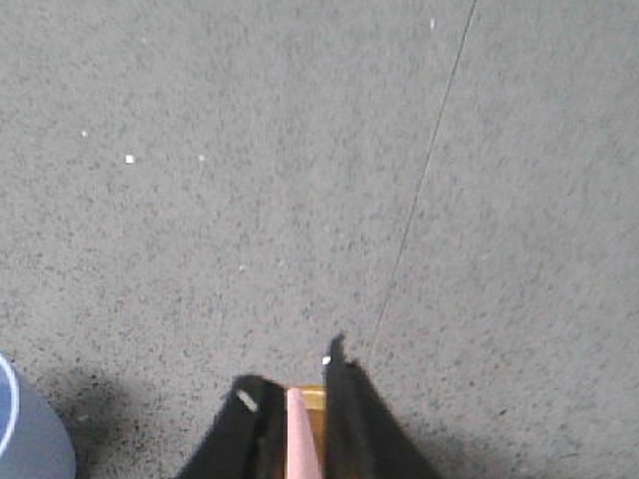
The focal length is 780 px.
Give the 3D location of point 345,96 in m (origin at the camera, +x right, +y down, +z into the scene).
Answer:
(0.019, -0.103, 0.565)

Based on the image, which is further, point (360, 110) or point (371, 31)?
point (371, 31)

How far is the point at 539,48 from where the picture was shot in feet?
1.854

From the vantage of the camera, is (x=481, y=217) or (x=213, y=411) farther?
(x=481, y=217)

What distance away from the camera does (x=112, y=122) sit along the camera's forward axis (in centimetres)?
57.9

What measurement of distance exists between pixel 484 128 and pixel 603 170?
8.0 cm

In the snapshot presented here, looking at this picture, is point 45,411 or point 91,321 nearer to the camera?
point 45,411

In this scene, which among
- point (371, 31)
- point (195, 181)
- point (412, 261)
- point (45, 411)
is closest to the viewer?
point (45, 411)

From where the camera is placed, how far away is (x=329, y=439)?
92mm

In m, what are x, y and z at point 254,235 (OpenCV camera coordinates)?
(-0.042, -0.003, 0.514)

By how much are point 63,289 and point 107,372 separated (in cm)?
7.0

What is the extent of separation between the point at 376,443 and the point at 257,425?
14 mm

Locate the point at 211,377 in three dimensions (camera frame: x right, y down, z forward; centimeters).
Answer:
(-6.4, 8.2, 46.6)

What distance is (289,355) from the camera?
468 millimetres

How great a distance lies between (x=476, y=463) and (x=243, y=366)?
0.141 meters

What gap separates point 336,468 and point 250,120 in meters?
0.494

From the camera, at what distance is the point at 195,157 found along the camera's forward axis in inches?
21.77

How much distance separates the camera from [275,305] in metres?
0.485

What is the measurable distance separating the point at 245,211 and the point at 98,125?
5.66 inches

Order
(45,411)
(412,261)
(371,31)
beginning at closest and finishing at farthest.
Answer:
(45,411) → (412,261) → (371,31)

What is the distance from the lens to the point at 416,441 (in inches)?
17.08

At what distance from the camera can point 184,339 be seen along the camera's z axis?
1.577 feet

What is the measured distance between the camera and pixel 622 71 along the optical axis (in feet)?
1.794
